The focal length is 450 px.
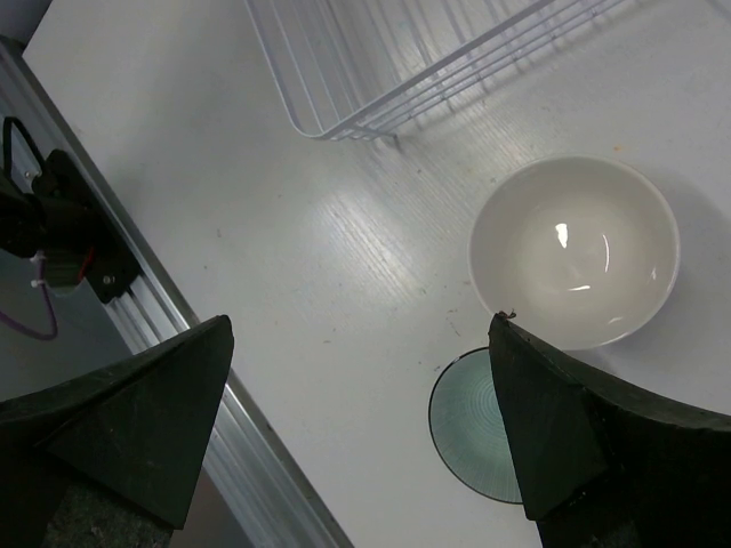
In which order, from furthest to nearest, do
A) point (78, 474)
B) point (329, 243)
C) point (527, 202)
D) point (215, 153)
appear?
point (215, 153)
point (329, 243)
point (527, 202)
point (78, 474)

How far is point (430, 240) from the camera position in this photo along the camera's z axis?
0.390 m

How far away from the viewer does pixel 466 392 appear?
348 millimetres

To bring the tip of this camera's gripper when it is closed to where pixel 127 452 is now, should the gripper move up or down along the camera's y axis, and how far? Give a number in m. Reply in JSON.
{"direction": "down", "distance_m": 0.017}

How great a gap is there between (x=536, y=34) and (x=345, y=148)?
182mm

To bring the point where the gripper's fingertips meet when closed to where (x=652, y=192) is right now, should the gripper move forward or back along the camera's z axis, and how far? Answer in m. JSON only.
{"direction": "forward", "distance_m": 0.102}

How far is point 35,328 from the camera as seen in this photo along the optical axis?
597 millimetres

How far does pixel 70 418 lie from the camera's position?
72 millimetres

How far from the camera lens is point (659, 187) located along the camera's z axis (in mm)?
324

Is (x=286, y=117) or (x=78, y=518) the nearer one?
(x=78, y=518)

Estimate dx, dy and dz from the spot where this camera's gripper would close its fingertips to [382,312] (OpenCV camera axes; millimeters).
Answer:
(12, 18, 260)

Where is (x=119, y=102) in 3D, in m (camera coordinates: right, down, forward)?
(-0.301, -0.200, 0.524)

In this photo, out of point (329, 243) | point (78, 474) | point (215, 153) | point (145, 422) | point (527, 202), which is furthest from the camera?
point (215, 153)

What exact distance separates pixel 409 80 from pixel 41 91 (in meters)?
0.550

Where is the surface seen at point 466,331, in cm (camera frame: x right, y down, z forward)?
(7.7, 5.1, 38.1)

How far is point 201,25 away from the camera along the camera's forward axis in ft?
1.555

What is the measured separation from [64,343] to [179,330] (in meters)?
0.204

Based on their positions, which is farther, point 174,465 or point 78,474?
point 174,465

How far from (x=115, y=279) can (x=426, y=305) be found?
1.214ft

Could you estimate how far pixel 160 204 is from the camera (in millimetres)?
506

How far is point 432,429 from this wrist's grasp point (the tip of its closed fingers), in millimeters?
217

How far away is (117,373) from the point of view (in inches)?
3.70

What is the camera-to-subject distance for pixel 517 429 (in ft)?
0.388

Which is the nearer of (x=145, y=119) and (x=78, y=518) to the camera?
(x=78, y=518)

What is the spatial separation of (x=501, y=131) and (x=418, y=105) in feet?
0.250

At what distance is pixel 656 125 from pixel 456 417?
0.263 meters

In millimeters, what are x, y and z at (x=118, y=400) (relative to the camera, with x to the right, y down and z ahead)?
(-49, 24, 85)
